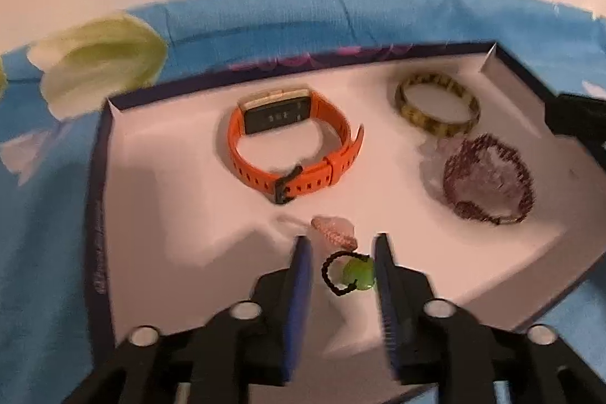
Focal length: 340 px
To pick up the orange watch at (x=271, y=110), how wide is it across in metres? Use a full sentence. The orange watch at (x=271, y=110) measures 0.067 meters across.
Depth comparison between the orange watch at (x=271, y=110) and the jewelry tray at (x=178, y=237): which is farther? Use a full sentence. Between the orange watch at (x=271, y=110) and the jewelry tray at (x=178, y=237), the more distant from the lens is the orange watch.
